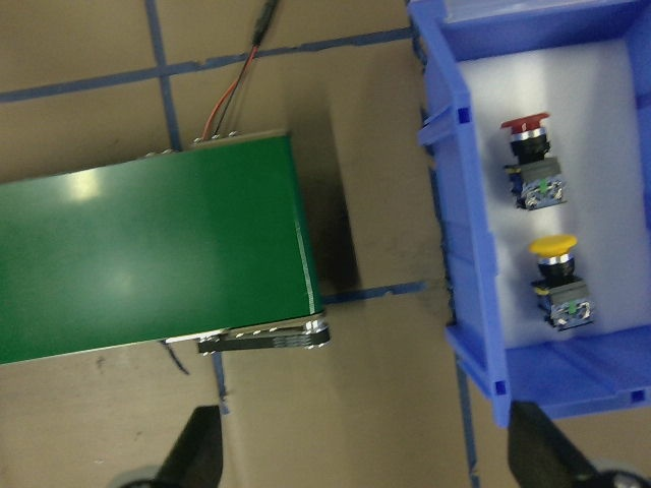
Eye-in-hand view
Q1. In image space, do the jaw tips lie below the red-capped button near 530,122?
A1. yes

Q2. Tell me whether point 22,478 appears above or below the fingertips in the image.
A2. below

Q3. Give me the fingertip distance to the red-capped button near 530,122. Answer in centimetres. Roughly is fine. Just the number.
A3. 31

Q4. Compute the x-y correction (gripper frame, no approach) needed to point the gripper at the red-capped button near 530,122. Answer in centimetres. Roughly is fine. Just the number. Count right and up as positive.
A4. [15, 13]

